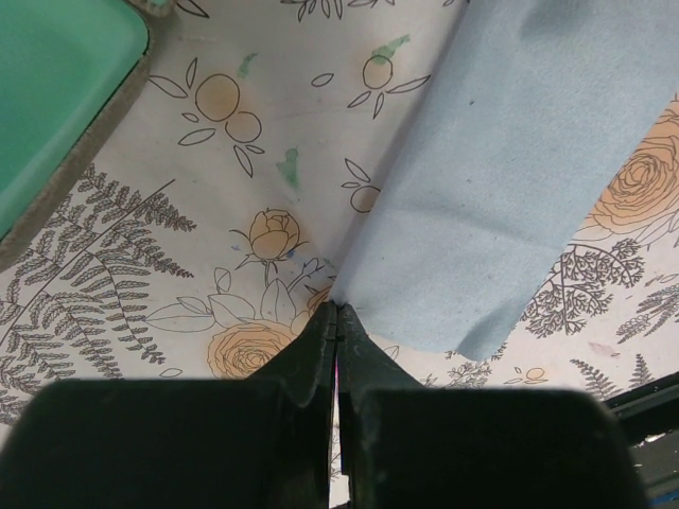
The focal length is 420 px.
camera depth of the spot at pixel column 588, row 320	16 centimeters
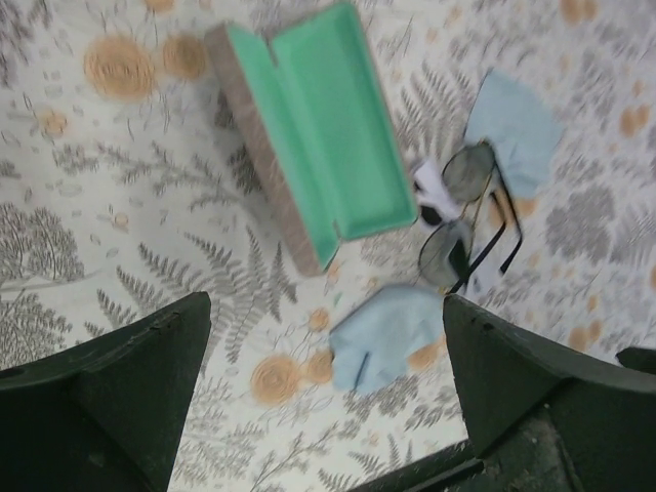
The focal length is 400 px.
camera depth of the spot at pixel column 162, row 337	11 centimeters
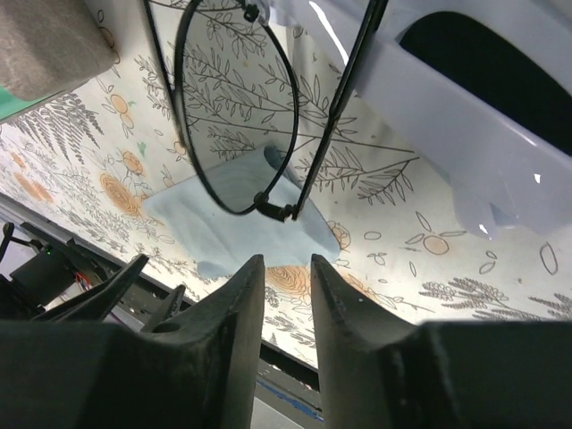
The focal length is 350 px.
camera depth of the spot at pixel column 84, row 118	22 centimeters
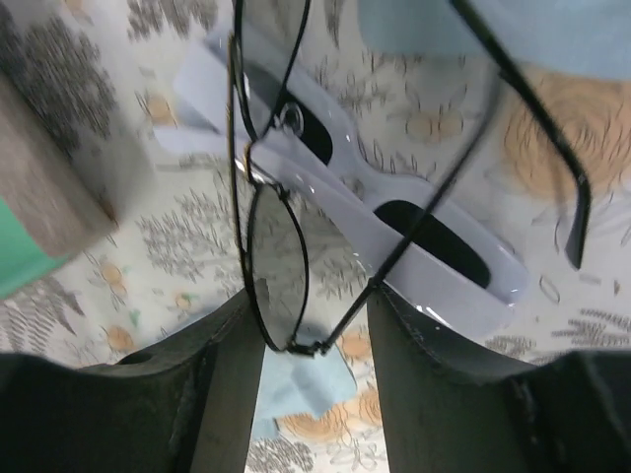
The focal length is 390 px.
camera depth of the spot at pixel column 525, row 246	14 centimeters
